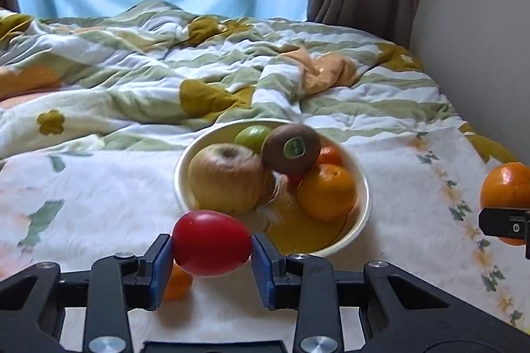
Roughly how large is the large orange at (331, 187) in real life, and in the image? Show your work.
Physical span ≈ 5.6 cm
Opposite edges: (309, 215), (347, 170)
Apparent span = √((347 − 309)² + (215 − 170)²) = 59 px
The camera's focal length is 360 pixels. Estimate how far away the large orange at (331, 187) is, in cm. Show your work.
Distance from the camera = focal length × physical span / apparent span = 360 × 5.6 / 59 = 34.2 cm
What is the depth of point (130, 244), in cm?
32.3
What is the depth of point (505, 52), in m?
0.731
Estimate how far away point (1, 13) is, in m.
0.913
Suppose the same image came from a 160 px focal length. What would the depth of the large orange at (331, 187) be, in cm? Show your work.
Distance from the camera = focal length × physical span / apparent span = 160 × 5.6 / 59 = 15.2 cm
